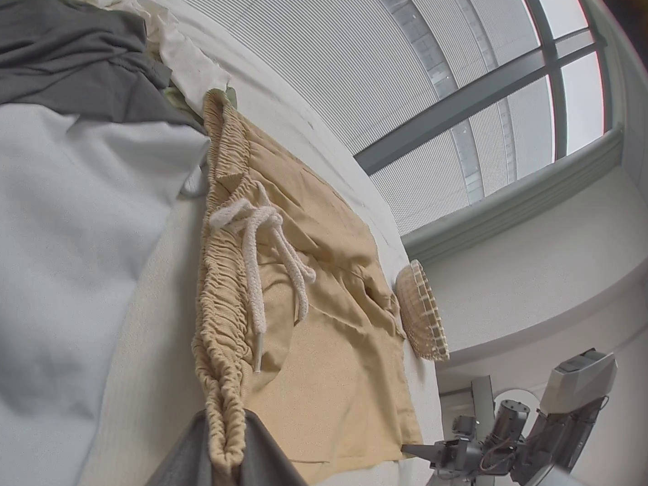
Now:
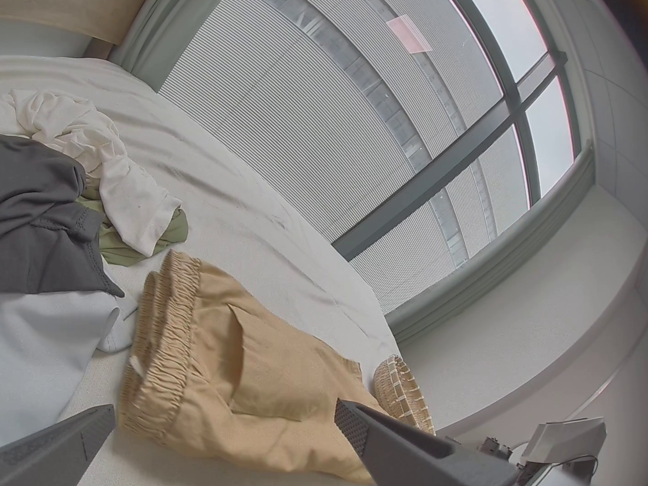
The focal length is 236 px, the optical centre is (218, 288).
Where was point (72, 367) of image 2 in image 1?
[161, 201]
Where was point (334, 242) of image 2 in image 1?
[355, 155]
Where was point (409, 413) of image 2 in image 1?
[431, 312]
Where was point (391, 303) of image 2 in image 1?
[404, 227]
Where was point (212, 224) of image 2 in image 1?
[253, 108]
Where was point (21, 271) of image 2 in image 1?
[106, 98]
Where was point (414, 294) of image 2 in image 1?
[429, 219]
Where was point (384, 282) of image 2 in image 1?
[401, 203]
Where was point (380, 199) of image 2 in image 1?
[405, 116]
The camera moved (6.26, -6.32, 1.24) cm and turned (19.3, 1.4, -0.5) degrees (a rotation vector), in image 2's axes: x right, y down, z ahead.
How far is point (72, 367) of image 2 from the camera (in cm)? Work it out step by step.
Match in image 1: (161, 201)
Lens distortion: too large to triangulate
Estimated depth ≈ 14.7 cm
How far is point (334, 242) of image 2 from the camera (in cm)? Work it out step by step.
Match in image 1: (355, 155)
Lens distortion: too large to triangulate
Estimated depth ≈ 139.7 cm
